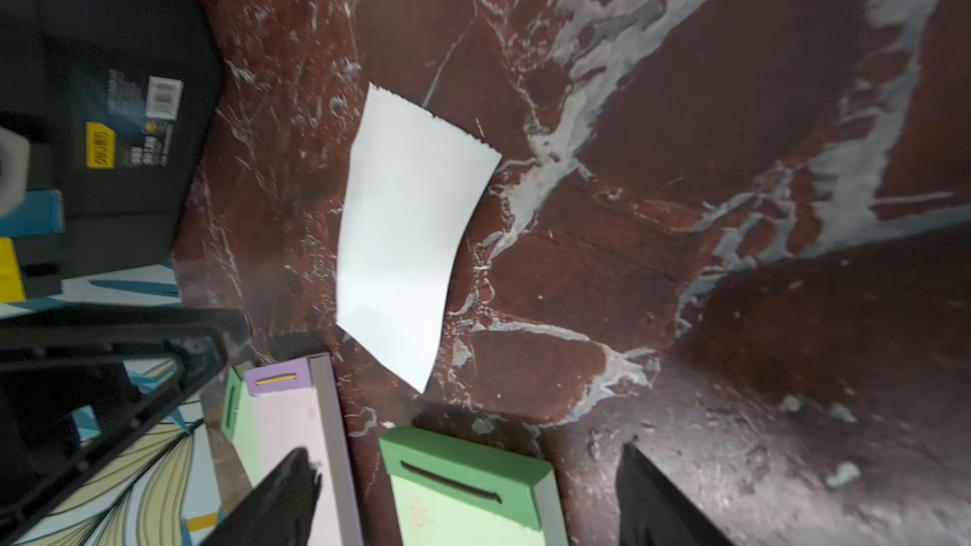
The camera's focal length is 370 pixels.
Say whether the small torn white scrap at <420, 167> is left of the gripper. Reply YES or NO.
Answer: YES.
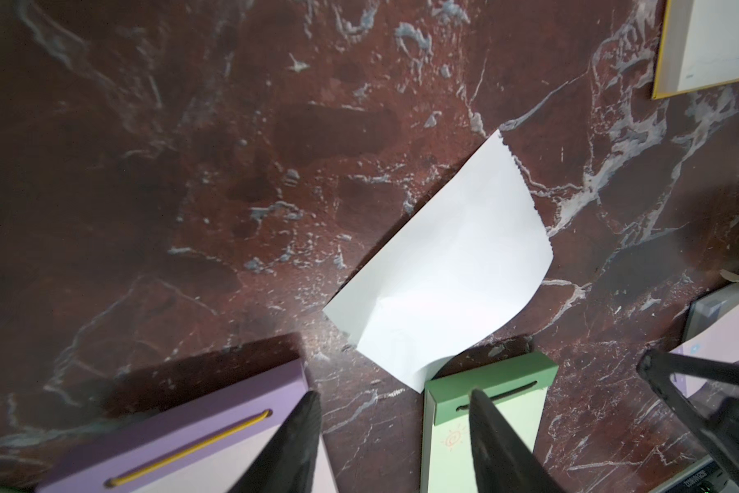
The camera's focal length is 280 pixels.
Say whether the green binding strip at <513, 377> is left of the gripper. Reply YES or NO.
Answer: NO.
